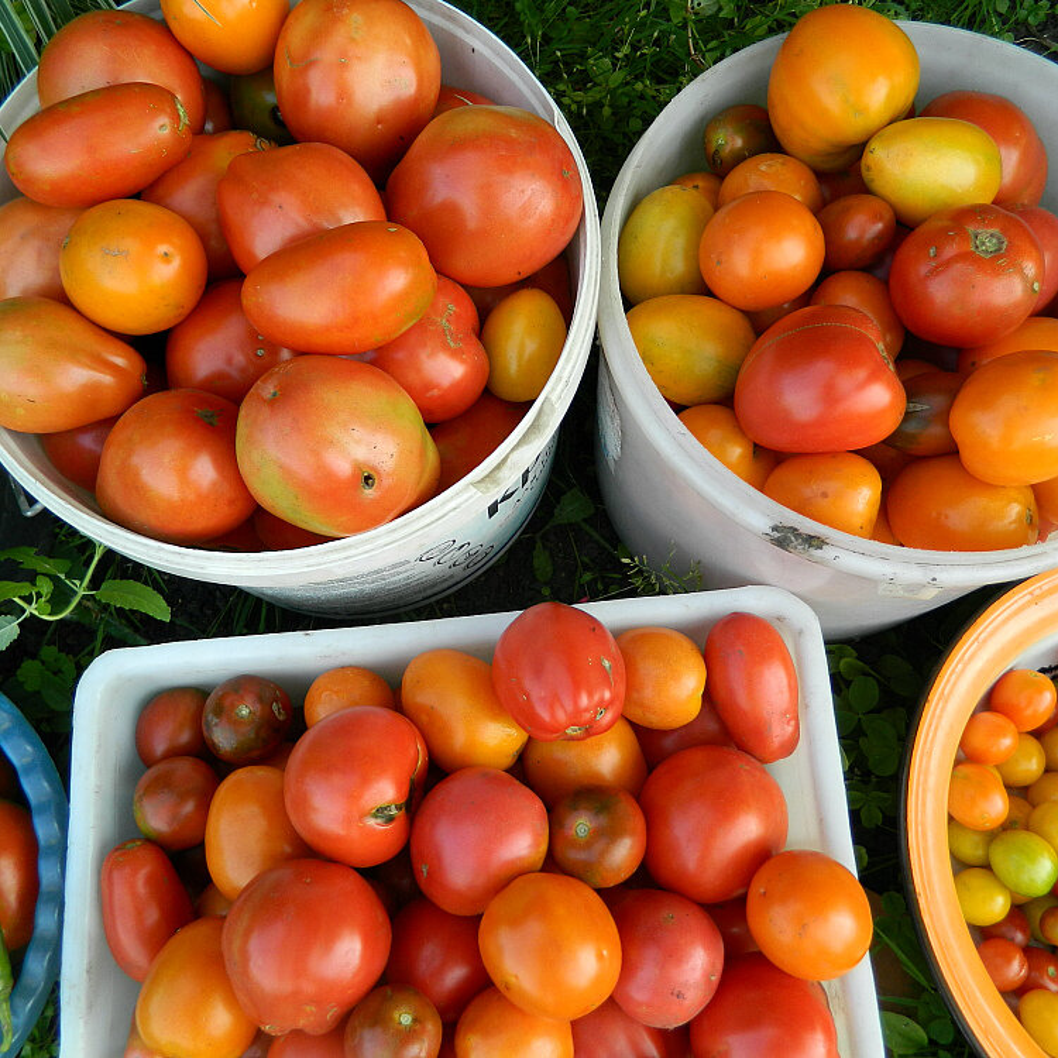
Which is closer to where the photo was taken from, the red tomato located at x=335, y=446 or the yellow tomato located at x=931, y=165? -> The red tomato.
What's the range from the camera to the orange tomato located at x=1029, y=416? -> Approx. 0.550 m.
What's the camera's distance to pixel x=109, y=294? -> Approx. 0.531 m.
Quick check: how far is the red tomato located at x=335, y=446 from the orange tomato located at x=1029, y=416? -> Approx. 0.308 m.
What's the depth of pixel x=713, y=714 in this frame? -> Approx. 0.569 m.
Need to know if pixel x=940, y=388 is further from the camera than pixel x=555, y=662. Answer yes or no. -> Yes.
